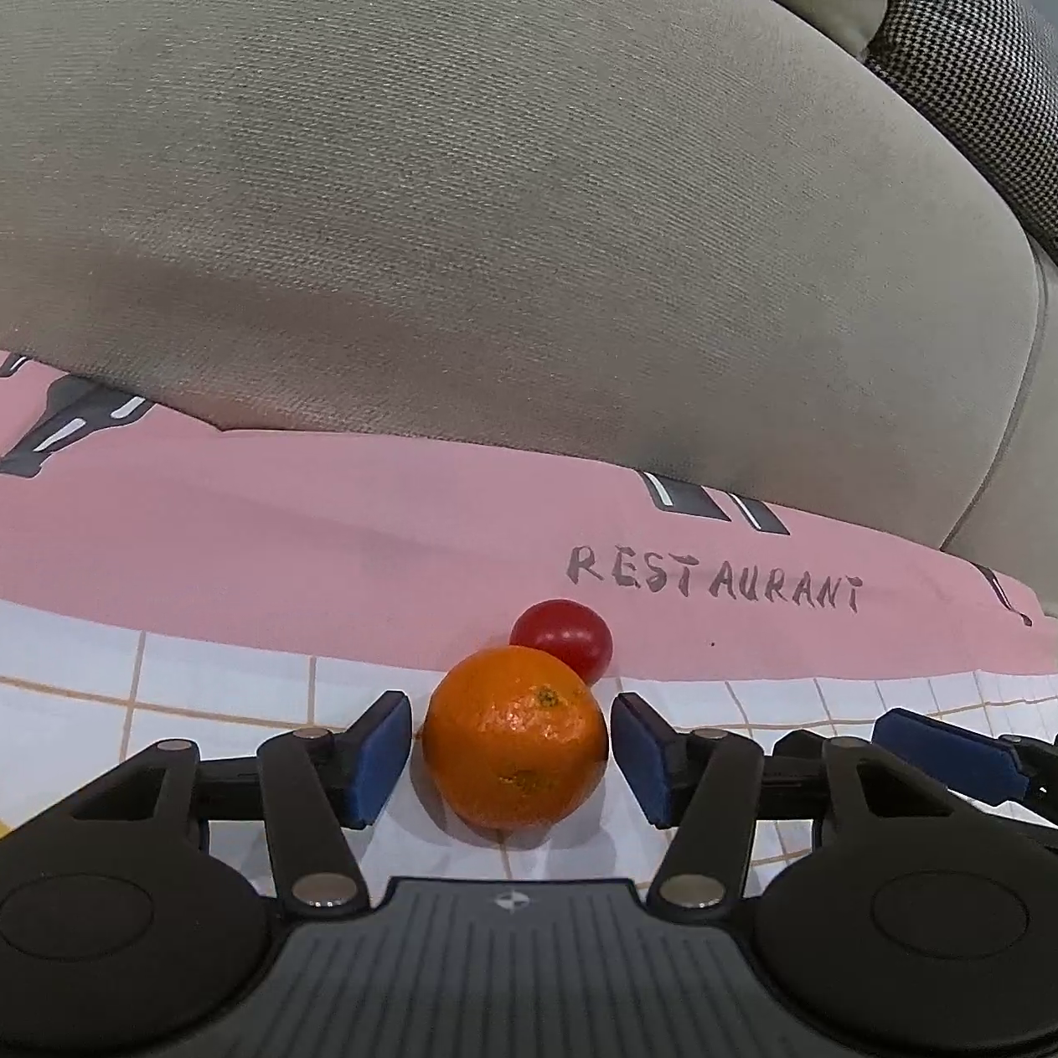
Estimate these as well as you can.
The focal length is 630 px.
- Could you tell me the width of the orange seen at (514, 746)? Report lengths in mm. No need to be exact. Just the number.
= 44
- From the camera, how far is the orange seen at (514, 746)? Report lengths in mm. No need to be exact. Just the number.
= 133
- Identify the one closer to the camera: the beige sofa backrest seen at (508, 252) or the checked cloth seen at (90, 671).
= checked cloth
